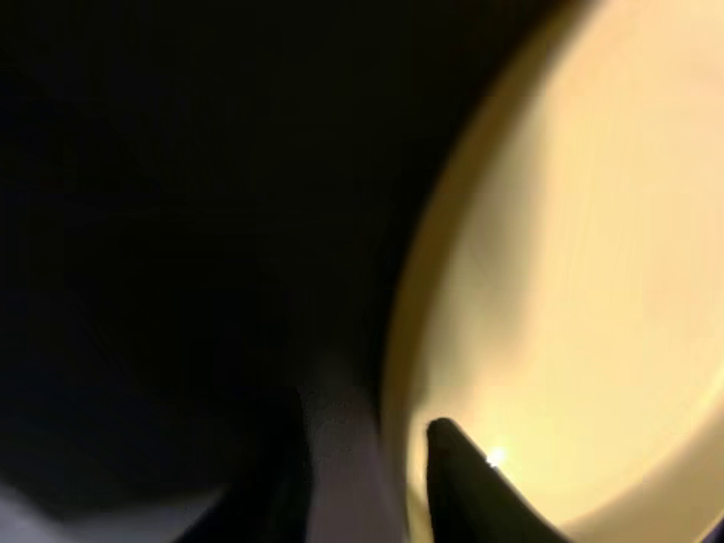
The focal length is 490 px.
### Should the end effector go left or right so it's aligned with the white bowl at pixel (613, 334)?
Right

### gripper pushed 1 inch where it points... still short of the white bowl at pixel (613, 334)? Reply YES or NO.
YES

